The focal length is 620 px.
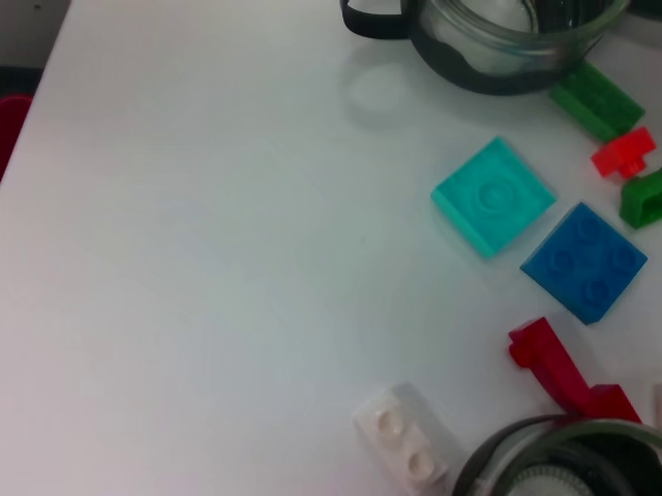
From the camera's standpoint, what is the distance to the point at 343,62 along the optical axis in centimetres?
24.5

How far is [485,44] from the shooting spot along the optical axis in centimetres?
20.6

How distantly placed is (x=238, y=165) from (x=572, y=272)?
4.93 inches

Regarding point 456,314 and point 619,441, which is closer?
point 619,441

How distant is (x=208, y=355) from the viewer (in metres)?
0.21

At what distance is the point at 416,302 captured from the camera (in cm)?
22.3

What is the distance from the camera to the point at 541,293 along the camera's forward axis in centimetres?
22.8

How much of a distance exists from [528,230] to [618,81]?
0.245 ft

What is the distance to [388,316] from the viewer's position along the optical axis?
0.22 m

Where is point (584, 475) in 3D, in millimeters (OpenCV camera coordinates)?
(82, 74, 209)

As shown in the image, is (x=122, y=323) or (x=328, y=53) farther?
(x=328, y=53)

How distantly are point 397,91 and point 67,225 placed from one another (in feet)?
0.43

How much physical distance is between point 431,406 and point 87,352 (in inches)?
4.60

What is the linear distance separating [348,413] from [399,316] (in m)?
0.04

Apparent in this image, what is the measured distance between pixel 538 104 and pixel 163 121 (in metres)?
0.14

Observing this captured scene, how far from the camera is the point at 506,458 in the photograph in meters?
0.18

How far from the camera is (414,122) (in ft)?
0.79

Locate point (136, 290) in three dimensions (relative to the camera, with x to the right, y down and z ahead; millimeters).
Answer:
(-69, 13, 216)

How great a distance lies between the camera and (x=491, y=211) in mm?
223

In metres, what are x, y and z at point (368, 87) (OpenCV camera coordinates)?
(0.012, -0.064, 0.243)
